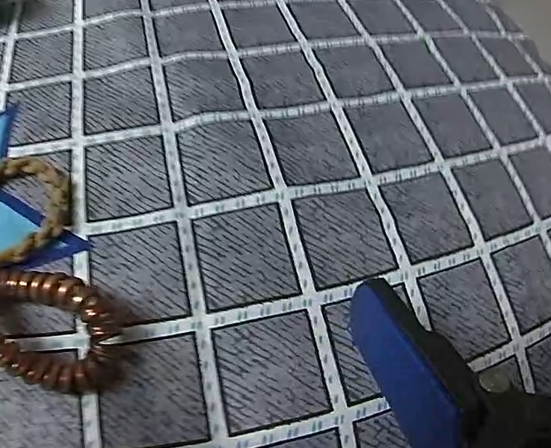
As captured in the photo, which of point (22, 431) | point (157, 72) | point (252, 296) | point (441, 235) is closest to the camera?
point (22, 431)

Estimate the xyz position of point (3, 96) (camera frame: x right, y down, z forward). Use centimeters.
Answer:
(-13.0, -6.0, 18.8)

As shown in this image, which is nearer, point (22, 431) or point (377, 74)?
point (22, 431)

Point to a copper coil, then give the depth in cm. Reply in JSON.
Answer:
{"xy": [48, 337], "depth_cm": 14.0}

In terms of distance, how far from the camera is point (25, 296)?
143mm

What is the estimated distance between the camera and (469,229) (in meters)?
0.186

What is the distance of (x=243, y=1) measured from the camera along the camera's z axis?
24.4 centimetres

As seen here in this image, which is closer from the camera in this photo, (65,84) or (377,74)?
(65,84)

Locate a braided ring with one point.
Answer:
(10,214)

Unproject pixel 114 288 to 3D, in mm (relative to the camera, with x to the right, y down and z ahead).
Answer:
(-55, 23, 153)

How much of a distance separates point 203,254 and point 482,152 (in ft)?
0.468

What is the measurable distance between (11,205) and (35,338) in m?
0.058

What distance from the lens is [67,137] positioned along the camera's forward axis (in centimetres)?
18.1

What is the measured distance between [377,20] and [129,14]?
146mm

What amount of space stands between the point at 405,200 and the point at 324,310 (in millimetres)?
61

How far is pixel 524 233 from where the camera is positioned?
0.619 ft

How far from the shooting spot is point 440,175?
199 mm

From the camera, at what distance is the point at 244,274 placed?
164 mm

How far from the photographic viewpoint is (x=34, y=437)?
0.123 metres
